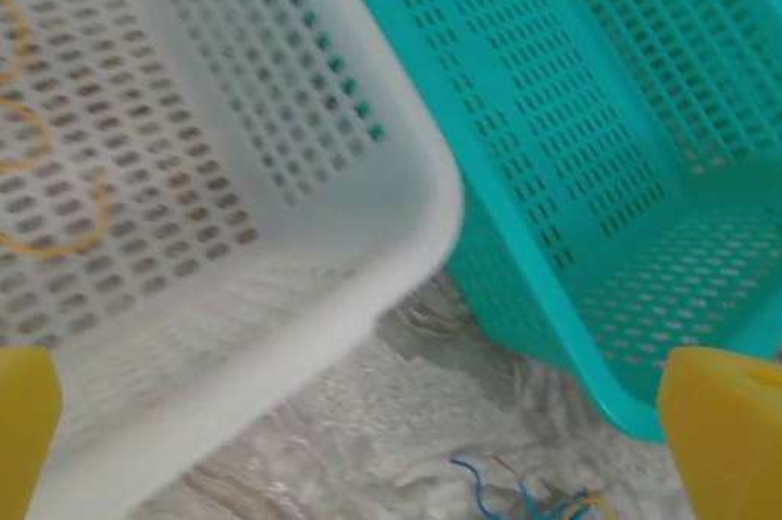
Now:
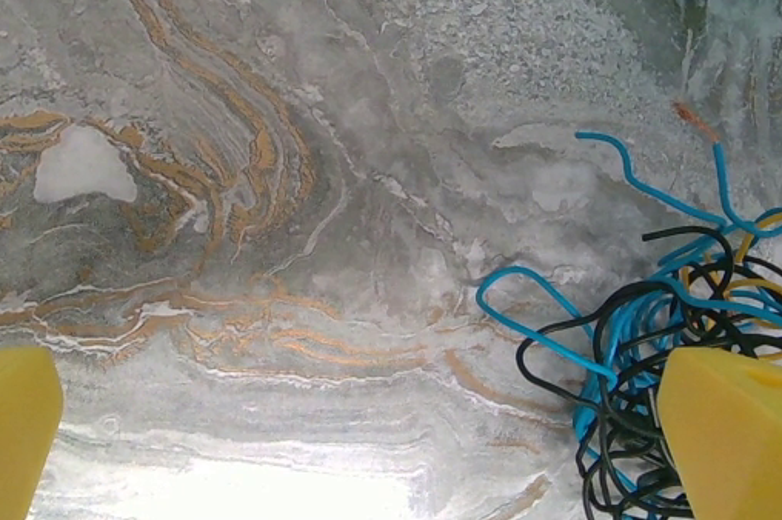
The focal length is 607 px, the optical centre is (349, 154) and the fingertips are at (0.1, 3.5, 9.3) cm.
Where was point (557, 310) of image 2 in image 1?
out of view
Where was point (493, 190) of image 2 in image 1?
[401, 516]
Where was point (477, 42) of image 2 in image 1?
[377, 419]
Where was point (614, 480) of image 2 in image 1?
out of view
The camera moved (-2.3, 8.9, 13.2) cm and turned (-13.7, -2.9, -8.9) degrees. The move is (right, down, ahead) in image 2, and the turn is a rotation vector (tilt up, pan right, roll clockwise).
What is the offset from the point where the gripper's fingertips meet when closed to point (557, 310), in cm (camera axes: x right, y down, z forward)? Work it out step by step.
Same point in image 1: out of view, so can't triangulate
Estimated depth ≈ 17.9 cm
Right of the camera = (x - centre x) · depth / focal length = (557 - 349) · 17.9 / 607 = 6.1 cm
Down from the camera = (y - centre y) · depth / focal length = (310 - 154) · 17.9 / 607 = 4.6 cm
Offset = (right, down, depth) - fingertips = (6.1, 4.6, 17.9) - (0.1, 3.5, 9.3) = (6.0, 1.1, 8.6) cm
Between the fingers? no
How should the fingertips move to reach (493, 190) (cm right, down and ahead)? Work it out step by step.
Same point in image 1: (401, 516)
Lens distortion: small
Corrected for the turn = (401, 516) rotated by (13.7, 2.9, 8.9) degrees = (385, 348)
Shift in y = 348 - 190 = 158 px
Pixels from centre = 348 - 154 = 194 px
Depth = (focal length · move down - pixels from centre · move ahead) / shift = (607 · 8.9 - 194 · 13.2) / 158 = (5402.3 - 2560.8) / 158 = 2841.5 / 158 = 18.0 cm
Right of the camera = (x - centre x) · depth / focal length = (493 - 349) · 18.0 / 607 = 4.3 cm
Down from the camera = (y - centre y) · depth / focal length = (190 - 154) · 18.0 / 607 = 1.1 cm
Offset = (right, down, depth) - fingertips = (4.3, 1.1, 18.0) - (0.1, 3.5, 9.3) = (4.2, -2.4, 8.7) cm
Between the fingers? no
